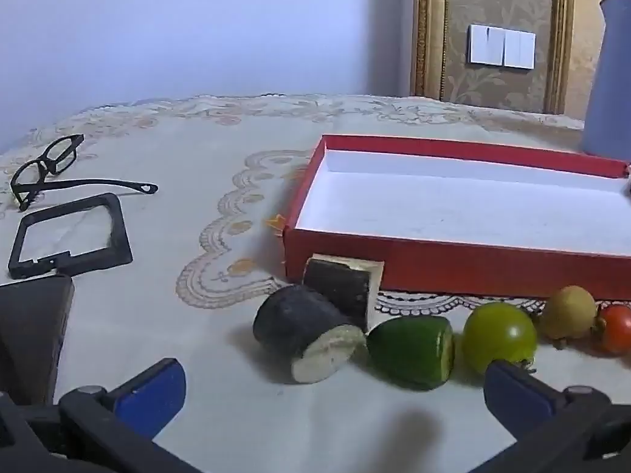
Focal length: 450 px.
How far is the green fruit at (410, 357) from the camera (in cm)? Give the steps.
Actual span ≈ 3.0 cm
Endpoints: (410, 316), (410, 385)
Span in pixels = 385 - 316 = 69 px
Depth = focal length × actual span / span in pixels = 450 × 3.0 / 69 = 19.6 cm
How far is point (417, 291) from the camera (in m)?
0.248
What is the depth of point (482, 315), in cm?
18.9
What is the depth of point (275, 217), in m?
0.325
